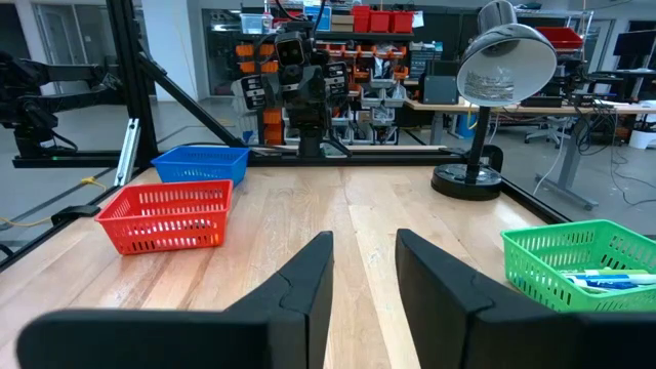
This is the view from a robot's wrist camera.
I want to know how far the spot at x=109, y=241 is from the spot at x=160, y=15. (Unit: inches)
207.9
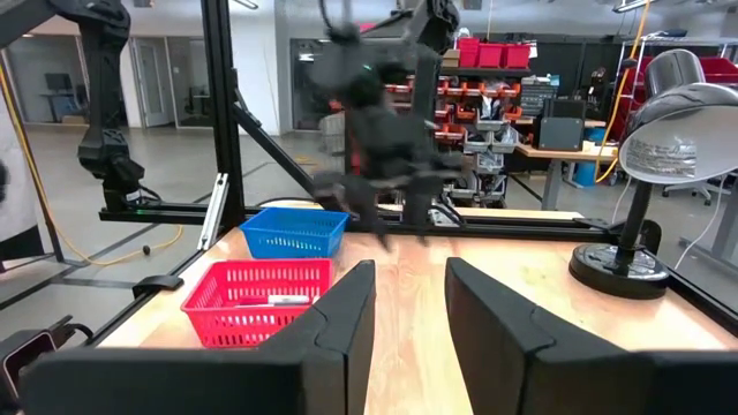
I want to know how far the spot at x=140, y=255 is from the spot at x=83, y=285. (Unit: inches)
16.5
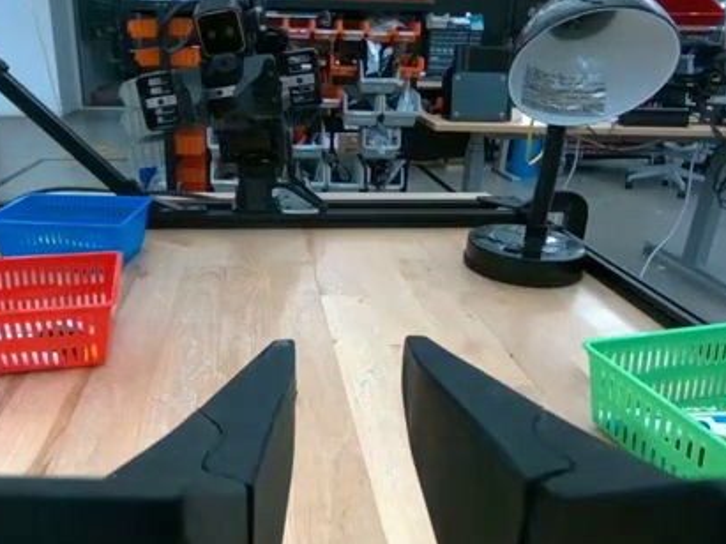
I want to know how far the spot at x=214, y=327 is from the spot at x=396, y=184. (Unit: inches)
80.3
